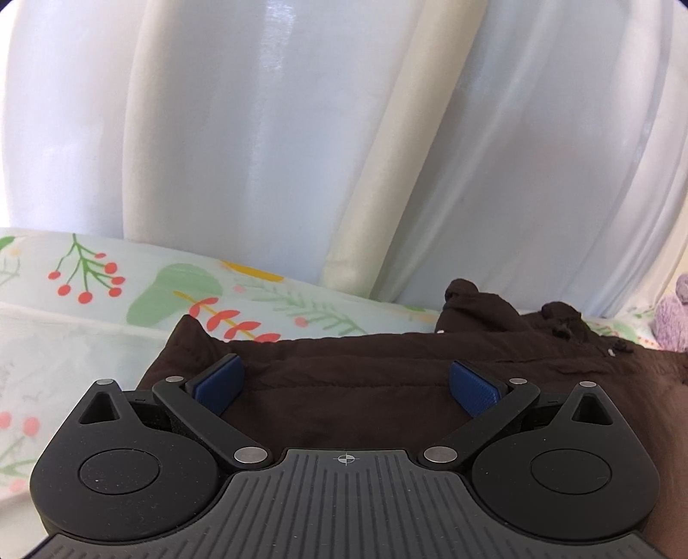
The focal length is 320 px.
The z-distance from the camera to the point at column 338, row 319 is 283 mm.
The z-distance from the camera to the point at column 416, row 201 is 367 mm.
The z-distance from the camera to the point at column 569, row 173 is 368 mm.
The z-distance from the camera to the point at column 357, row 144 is 313 mm.
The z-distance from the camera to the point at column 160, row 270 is 237 mm.
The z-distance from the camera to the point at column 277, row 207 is 340 mm.
